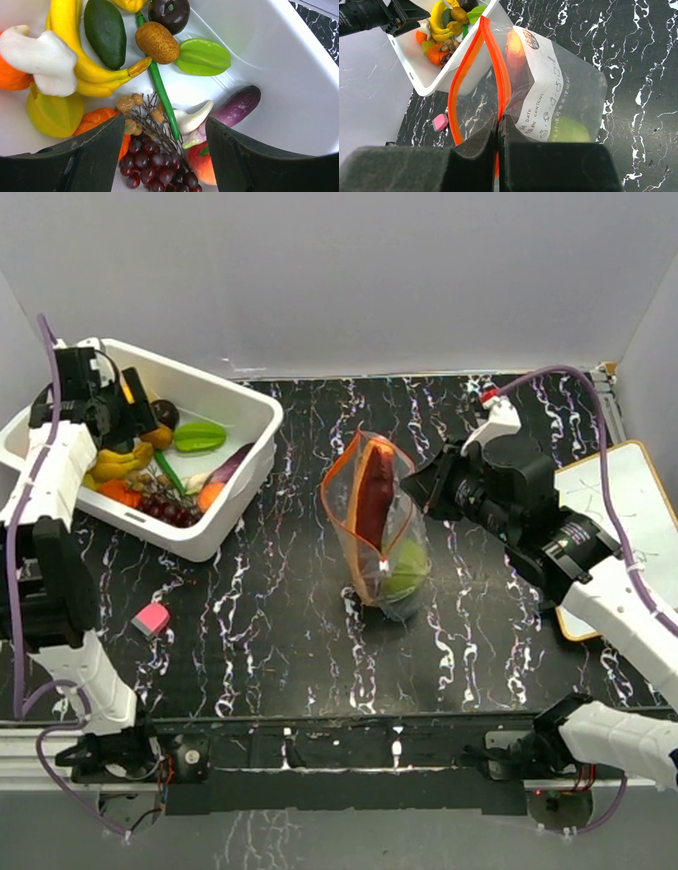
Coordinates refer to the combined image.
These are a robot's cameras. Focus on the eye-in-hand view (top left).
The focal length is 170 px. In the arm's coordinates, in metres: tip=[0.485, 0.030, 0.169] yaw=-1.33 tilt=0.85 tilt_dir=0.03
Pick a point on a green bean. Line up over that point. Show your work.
Green bean: at (159, 88)
Going straight down, the gripper lands at: (146, 105)
Error right in the image ≈ 0.022 m
Error up in the image ≈ 0.028 m
Image right, in the arm's axes = (cos(yaw), sin(yaw)) = (cos(-1.33), sin(-1.33)) = (0.238, -0.971)
Image up, in the arm's axes = (-sin(yaw), cos(yaw)) = (0.971, 0.238)
Move = error right × image right + error up × image up = 0.022 × (0.238, -0.971) + 0.028 × (0.971, 0.238) = (0.032, -0.015) m
Goal = tip + move = (0.485, 0.030) + (0.032, -0.015) = (0.517, 0.015) m
Distance to move = √(0.032² + (-0.015)²) = 0.035 m
Lined up to begin with (within 0.02 m)? 0.035 ≥ 0.02, so no
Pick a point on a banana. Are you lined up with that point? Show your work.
Banana: at (67, 36)
Going straight down, the gripper lands at: (146, 105)
Error right in the image ≈ -0.097 m
Error up in the image ≈ 0.088 m
Image right, in the arm's axes = (cos(yaw), sin(yaw)) = (cos(-1.33), sin(-1.33)) = (0.238, -0.971)
Image up, in the arm's axes = (-sin(yaw), cos(yaw)) = (0.971, 0.238)
Move = error right × image right + error up × image up = -0.097 × (0.238, -0.971) + 0.088 × (0.971, 0.238) = (0.062, 0.115) m
Goal = tip + move = (0.485, 0.030) + (0.062, 0.115) = (0.547, 0.145) m
Distance to move = √(0.062² + 0.115²) = 0.131 m
Lined up (within 0.02 m)? 0.131 ≥ 0.02, so no
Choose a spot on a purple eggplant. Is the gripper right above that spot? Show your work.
Purple eggplant: at (236, 108)
Going straight down, the gripper lands at: (146, 105)
Error right in the image ≈ 0.147 m
Error up in the image ≈ -0.005 m
Image right, in the arm's axes = (cos(yaw), sin(yaw)) = (cos(-1.33), sin(-1.33)) = (0.238, -0.971)
Image up, in the arm's axes = (-sin(yaw), cos(yaw)) = (0.971, 0.238)
Move = error right × image right + error up × image up = 0.147 × (0.238, -0.971) + (-0.005) × (0.971, 0.238) = (0.030, -0.144) m
Goal = tip + move = (0.485, 0.030) + (0.030, -0.144) = (0.515, -0.114) m
Distance to move = √(0.030² + (-0.144)²) = 0.147 m
Lined up (within 0.02 m)? 0.147 ≥ 0.02, so no
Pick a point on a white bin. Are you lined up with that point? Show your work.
White bin: at (279, 60)
Going straight down, the gripper lands at: (146, 105)
Error right in the image ≈ 0.167 m
Error up in the image ≈ 0.065 m
Image right, in the arm's axes = (cos(yaw), sin(yaw)) = (cos(-1.33), sin(-1.33)) = (0.238, -0.971)
Image up, in the arm's axes = (-sin(yaw), cos(yaw)) = (0.971, 0.238)
Move = error right × image right + error up × image up = 0.167 × (0.238, -0.971) + 0.065 × (0.971, 0.238) = (0.103, -0.147) m
Goal = tip + move = (0.485, 0.030) + (0.103, -0.147) = (0.588, -0.117) m
Distance to move = √(0.103² + (-0.147)²) = 0.179 m
Lined up (within 0.02 m)? 0.179 ≥ 0.02, so no
